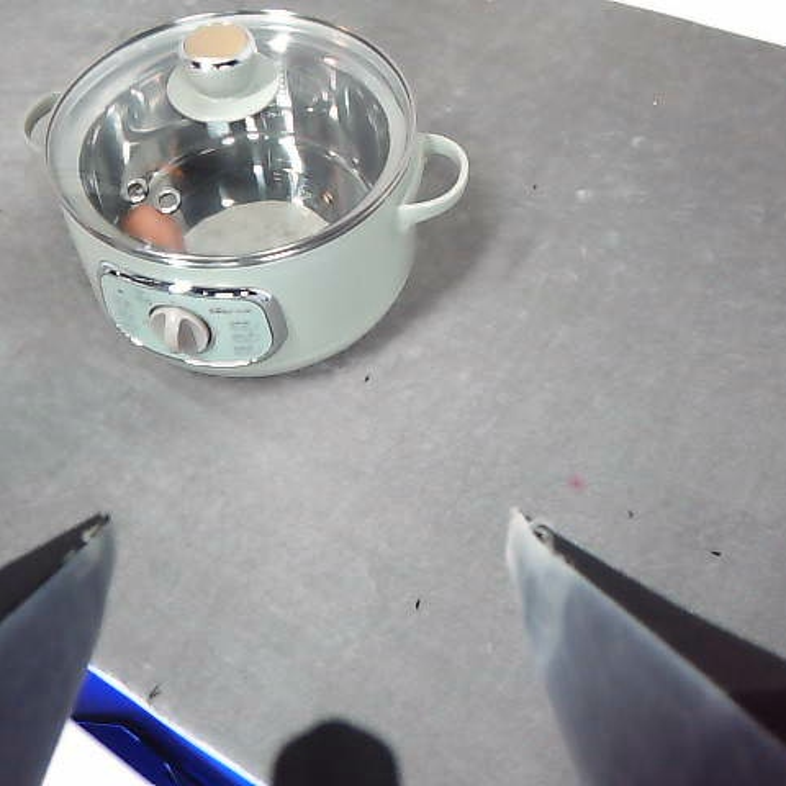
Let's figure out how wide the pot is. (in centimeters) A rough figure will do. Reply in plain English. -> 25cm or so.
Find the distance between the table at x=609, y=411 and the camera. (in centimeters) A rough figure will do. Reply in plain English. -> Around 51cm.
